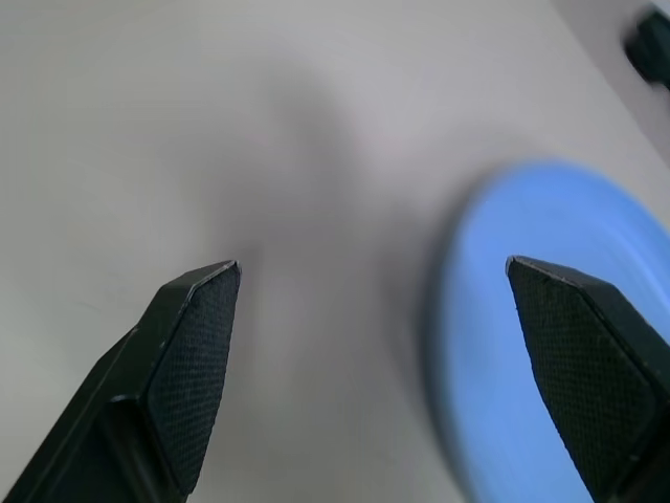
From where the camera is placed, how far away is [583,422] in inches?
2.80

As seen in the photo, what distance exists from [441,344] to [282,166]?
0.288ft

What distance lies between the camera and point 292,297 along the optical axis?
0.450 ft

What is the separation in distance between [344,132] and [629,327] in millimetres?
135

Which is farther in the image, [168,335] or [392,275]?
[392,275]

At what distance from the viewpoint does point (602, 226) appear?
23.4 centimetres

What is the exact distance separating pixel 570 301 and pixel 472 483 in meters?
0.09

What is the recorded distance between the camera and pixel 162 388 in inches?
2.43

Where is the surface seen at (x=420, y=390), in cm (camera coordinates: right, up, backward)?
(3.2, -4.9, -14.4)

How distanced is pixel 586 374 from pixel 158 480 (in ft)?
0.24

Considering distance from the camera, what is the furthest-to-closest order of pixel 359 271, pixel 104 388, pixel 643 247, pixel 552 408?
pixel 643 247 > pixel 359 271 > pixel 552 408 > pixel 104 388

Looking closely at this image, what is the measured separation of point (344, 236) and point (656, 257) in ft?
0.66

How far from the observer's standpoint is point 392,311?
0.15 meters

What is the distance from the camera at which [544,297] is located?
0.09 meters

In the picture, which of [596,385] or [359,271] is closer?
[596,385]

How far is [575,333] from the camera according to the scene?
0.07 metres

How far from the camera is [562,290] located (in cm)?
7.8

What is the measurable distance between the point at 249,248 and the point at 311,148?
0.176ft

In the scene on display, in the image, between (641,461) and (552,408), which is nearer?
(641,461)

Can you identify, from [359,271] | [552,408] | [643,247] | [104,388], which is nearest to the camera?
[104,388]

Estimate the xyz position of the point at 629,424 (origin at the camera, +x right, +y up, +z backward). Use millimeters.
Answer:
(45, -26, -61)

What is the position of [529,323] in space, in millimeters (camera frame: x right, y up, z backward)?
(45, -16, -92)

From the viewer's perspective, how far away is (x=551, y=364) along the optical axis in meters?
0.08
